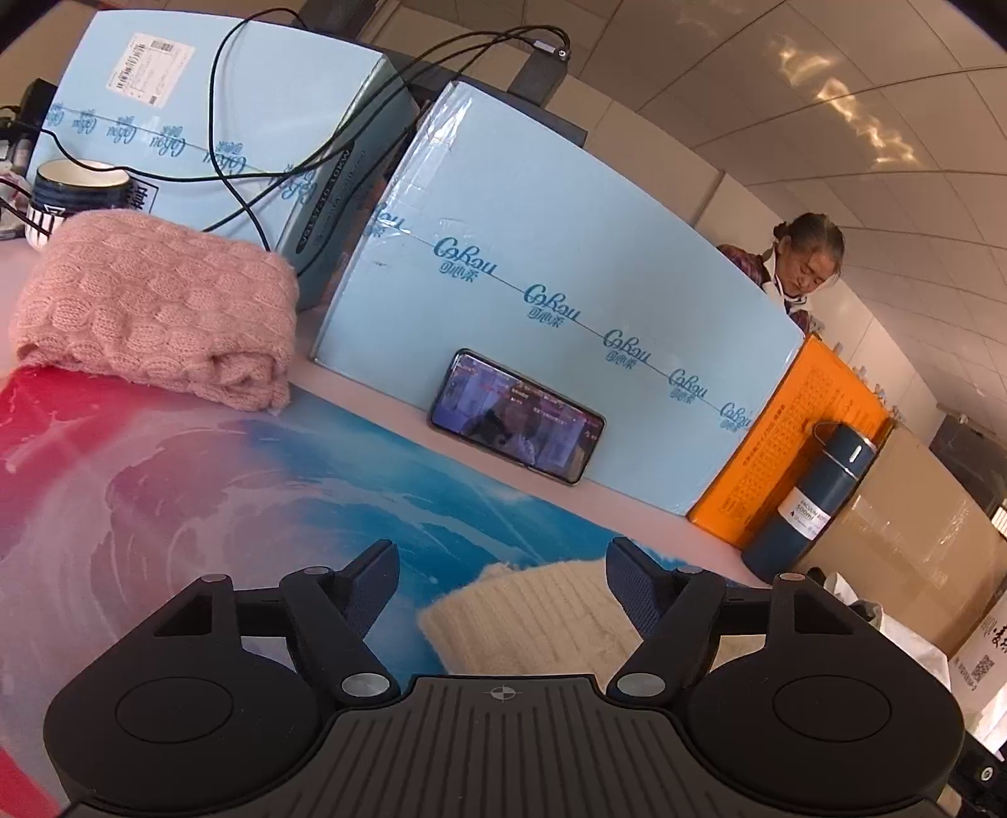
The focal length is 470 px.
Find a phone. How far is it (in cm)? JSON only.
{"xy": [488, 404], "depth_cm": 41.6}
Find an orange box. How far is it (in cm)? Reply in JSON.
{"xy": [819, 387], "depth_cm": 49.9}
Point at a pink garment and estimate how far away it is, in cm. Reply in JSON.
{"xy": [134, 296], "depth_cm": 20.1}
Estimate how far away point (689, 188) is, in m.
3.543
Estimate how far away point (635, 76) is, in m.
2.674
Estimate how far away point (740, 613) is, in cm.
8.8
